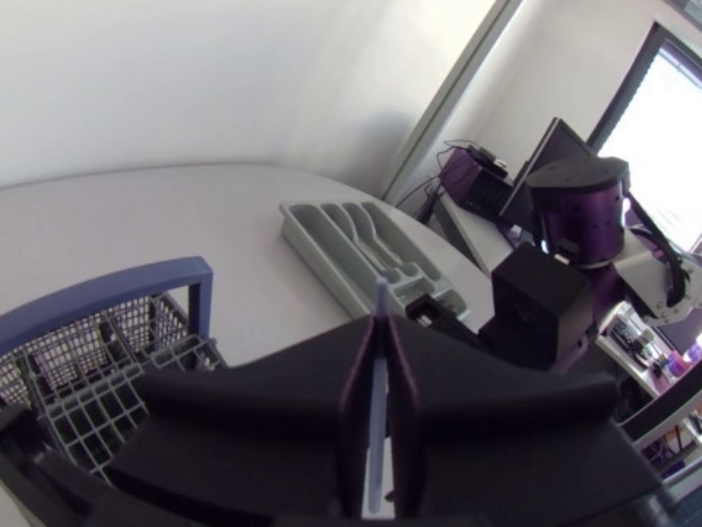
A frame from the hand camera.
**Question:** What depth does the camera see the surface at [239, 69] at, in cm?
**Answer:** 58.8

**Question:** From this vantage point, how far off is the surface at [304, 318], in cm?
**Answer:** 49.9

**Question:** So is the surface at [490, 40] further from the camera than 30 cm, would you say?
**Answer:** Yep

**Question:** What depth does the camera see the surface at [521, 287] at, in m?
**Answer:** 0.135

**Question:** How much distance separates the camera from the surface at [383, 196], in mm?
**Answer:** 1026

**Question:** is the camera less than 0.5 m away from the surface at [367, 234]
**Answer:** Nope

